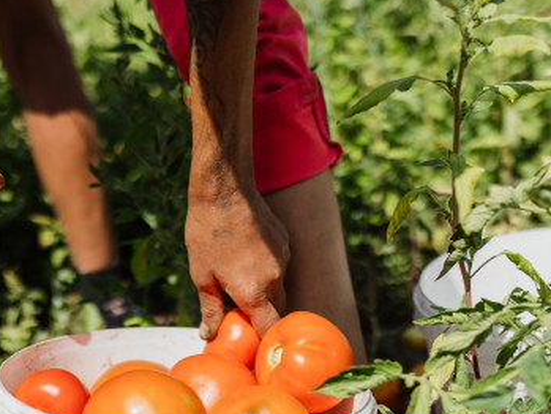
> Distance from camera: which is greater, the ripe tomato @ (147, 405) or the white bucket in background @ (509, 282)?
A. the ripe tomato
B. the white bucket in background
B
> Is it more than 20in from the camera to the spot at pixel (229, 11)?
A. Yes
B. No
A
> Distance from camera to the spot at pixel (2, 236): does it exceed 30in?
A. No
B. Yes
B
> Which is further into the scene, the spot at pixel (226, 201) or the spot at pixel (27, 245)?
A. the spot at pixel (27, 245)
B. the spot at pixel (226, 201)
A
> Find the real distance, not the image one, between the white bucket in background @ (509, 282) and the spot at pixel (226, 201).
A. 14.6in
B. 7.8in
A
